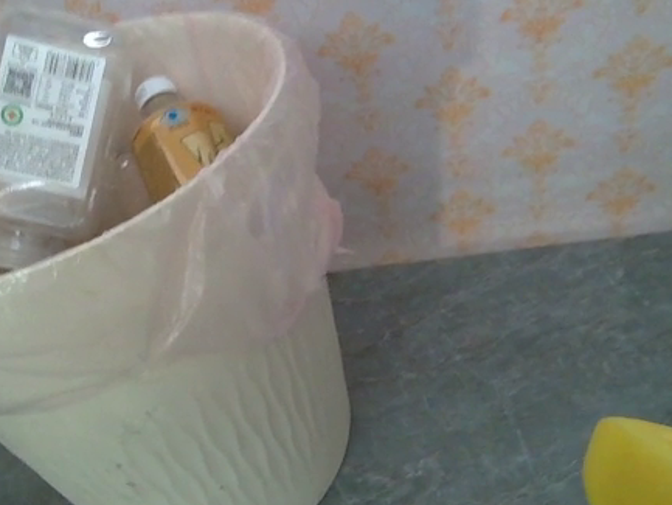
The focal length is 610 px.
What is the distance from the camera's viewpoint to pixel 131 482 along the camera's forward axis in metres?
0.33

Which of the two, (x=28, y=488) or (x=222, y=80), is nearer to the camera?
(x=222, y=80)

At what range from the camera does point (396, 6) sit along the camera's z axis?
1.512ft

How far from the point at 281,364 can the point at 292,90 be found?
0.482 ft

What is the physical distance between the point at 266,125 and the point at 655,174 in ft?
1.43

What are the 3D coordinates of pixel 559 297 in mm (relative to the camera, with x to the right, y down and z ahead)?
(191, 38, 544)

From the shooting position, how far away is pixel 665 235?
57.4 cm

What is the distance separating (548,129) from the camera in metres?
0.53

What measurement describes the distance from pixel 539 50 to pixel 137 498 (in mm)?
428

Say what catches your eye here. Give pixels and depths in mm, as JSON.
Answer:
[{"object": "white label", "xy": [44, 115], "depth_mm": 353}, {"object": "pink bag", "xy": [245, 255], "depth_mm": 258}]

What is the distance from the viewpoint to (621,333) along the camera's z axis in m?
0.51

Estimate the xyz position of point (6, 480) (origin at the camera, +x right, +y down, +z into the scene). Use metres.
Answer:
(-0.280, 0.195, 0.501)

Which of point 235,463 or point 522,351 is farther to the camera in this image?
point 522,351

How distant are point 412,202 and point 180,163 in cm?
27.9

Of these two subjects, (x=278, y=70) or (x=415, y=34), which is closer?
(x=278, y=70)

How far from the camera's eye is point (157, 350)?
0.854 feet

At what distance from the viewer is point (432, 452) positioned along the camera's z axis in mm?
460

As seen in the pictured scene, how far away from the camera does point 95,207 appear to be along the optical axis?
0.37 metres
